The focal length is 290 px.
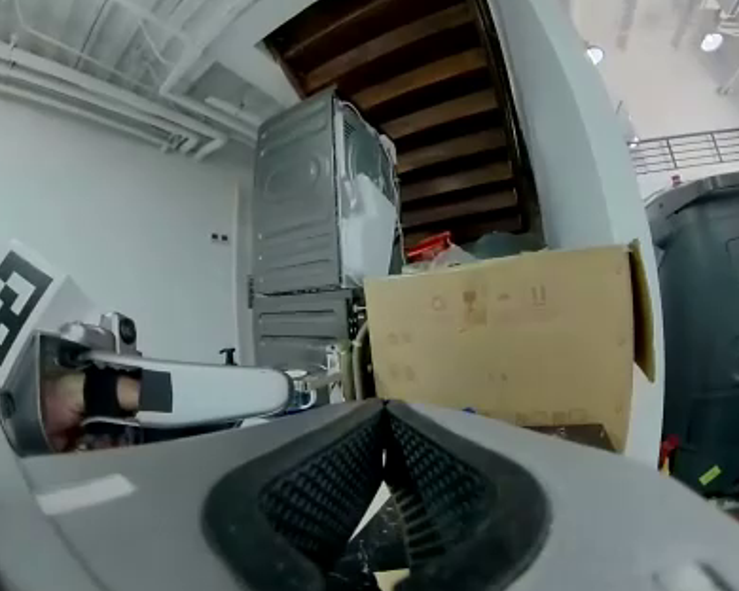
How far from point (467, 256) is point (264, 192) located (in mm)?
888

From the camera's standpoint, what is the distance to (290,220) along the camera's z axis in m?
1.07

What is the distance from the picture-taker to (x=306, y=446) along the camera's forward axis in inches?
2.95

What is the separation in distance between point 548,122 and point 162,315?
276.3 centimetres

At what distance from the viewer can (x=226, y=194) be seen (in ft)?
8.39

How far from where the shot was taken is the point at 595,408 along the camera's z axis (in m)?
0.41

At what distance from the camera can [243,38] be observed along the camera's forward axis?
3.931 ft

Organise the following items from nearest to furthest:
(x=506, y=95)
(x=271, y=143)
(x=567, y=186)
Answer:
(x=567, y=186) < (x=271, y=143) < (x=506, y=95)

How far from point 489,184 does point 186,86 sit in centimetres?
229.6

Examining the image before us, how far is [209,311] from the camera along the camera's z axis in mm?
2375

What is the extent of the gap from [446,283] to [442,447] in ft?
1.51

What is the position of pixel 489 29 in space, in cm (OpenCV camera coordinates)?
(67.1, -151.1, 113.9)

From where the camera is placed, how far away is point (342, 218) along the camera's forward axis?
987 millimetres

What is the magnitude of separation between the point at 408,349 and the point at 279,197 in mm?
864

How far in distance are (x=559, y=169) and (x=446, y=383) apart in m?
1.02

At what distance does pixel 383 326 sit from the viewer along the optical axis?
0.59 m

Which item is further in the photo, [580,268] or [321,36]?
[321,36]

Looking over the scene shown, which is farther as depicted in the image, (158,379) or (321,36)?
(321,36)

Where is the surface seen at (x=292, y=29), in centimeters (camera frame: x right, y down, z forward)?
(-52.4, -165.9, 134.2)

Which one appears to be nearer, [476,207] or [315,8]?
[315,8]

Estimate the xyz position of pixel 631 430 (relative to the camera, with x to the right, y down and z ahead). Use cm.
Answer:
(59.5, 33.5, 48.7)

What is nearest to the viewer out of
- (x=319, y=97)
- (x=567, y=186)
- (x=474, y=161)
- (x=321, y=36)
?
(x=567, y=186)

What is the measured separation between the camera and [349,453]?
8.6 cm
